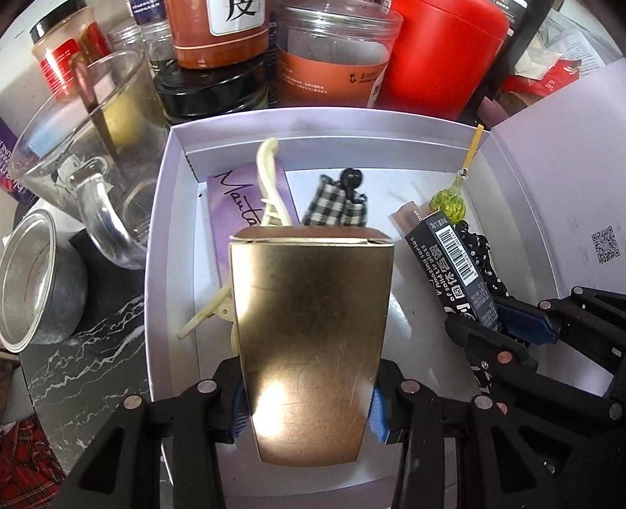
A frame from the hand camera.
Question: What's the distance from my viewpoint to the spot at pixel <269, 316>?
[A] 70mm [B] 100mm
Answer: [A]

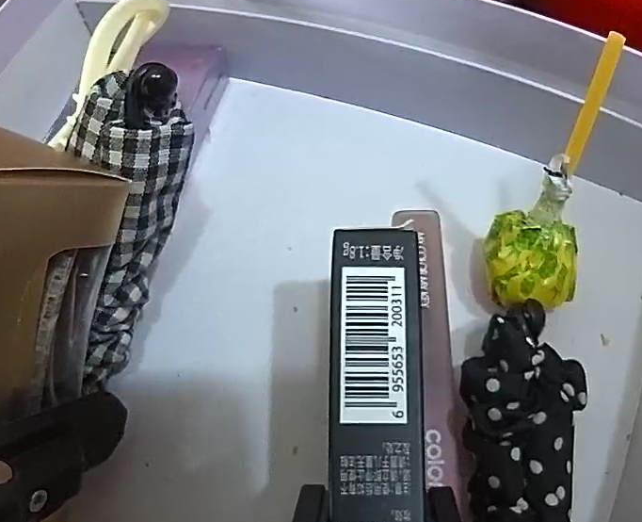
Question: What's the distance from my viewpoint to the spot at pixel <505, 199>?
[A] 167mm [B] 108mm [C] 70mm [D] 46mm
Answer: [A]

